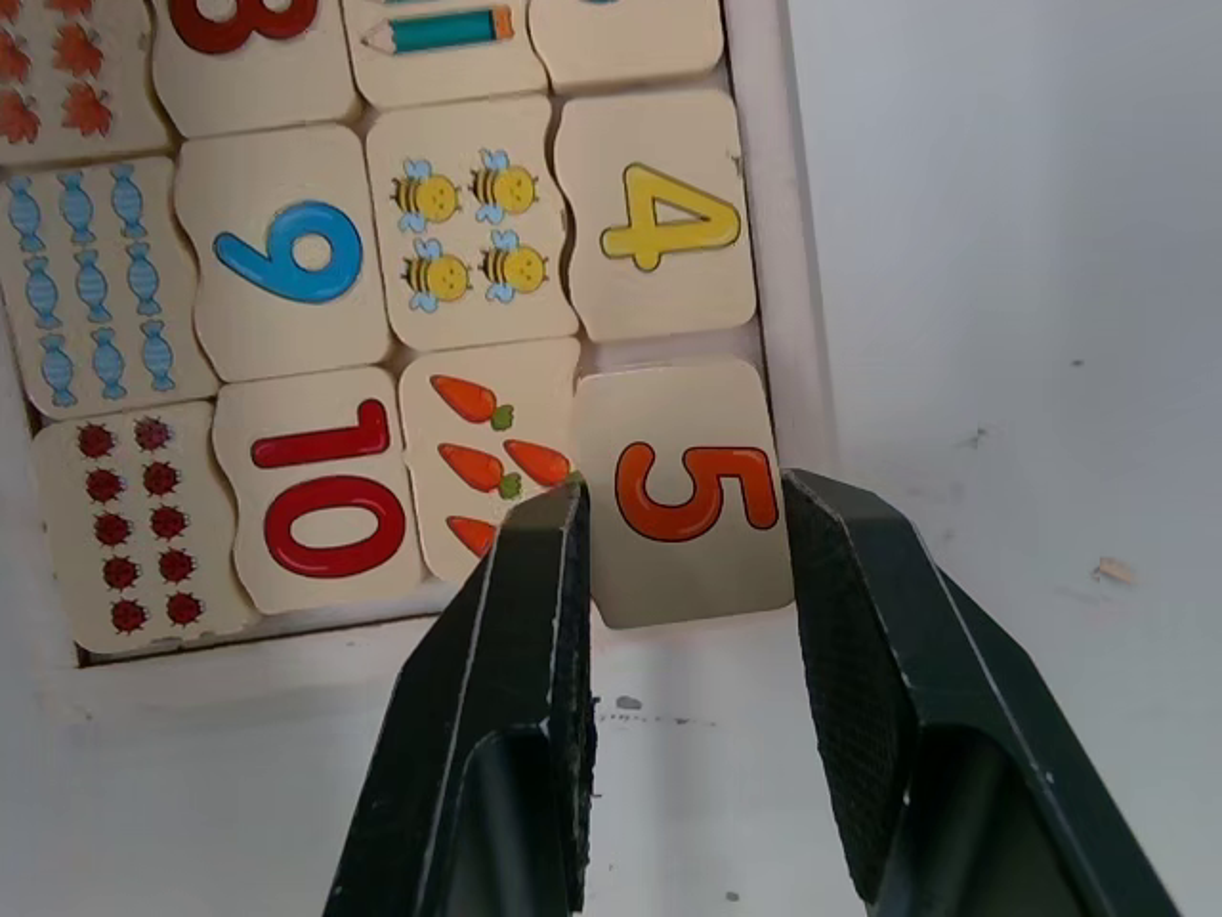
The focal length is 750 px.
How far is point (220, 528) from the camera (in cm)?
11.4
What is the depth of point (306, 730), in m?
0.12
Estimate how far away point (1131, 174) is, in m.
0.12
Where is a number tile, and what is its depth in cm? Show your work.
Location: (676, 457)
Opposite edges: (665, 368), (696, 618)
Span in pixels = √((696 - 665)² + (618 - 368)²) = 252 px
True span ≈ 3.4 cm
Distance from the camera = focal length · true span / span in pixels = 750 · 3.4 / 252 = 10.1 cm
